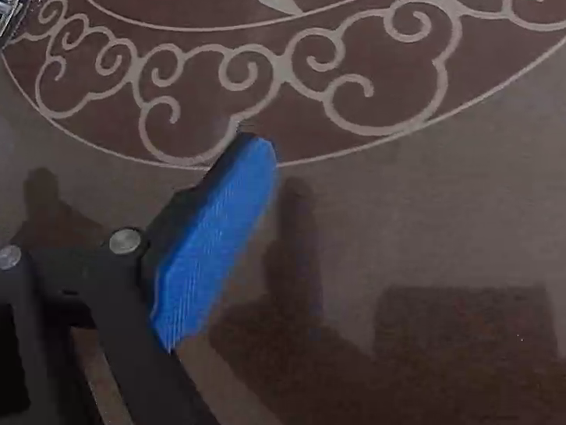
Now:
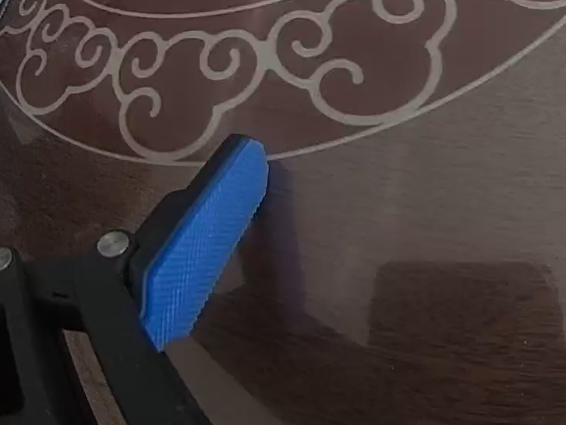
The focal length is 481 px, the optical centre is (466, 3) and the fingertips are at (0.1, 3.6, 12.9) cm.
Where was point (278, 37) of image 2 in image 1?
[294, 52]
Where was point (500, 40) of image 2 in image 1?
[502, 58]
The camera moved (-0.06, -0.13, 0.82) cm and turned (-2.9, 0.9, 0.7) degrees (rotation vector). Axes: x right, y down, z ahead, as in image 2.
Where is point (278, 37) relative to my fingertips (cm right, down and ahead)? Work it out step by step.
Same point in image 1: (294, 52)
Lens distortion: small
With the camera's turn undone = (294, 52) rotated by (2.9, -0.9, -0.7) degrees = (287, 30)
Shift in x = 287 - 278 = 9 px, too small to triangulate
Depth ≈ 13.5 cm
Right of the camera ≈ -5.6 cm
Down from the camera ≈ 1.0 cm
From the fingertips = (right, down, depth) - fingertips = (-5.6, 1.0, 13.5) - (0.1, 3.6, 12.9) = (-5.7, -2.6, 0.6) cm
Would closing now pinch that exact spot? no
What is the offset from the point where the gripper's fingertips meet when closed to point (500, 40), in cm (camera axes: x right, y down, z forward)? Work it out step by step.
Same point in image 1: (502, 58)
Lens distortion: small
With the camera's turn undone = (502, 58) rotated by (2.9, -0.9, -0.7) degrees = (495, 33)
Shift in y = 33 - 40 = -7 px, too small to triangulate
Depth ≈ 13.5 cm
Right of the camera = (x - centre x) × depth / focal length = (500 - 466) × 13.5 / 481 = 1.0 cm
Down from the camera = (y - centre y) × depth / focal length = (40 - 3) × 13.5 / 481 = 1.0 cm
From the fingertips = (right, down, depth) - fingertips = (1.0, 1.0, 13.5) - (0.1, 3.6, 12.9) = (0.9, -2.6, 0.6) cm
Would closing now pinch that exact spot? no
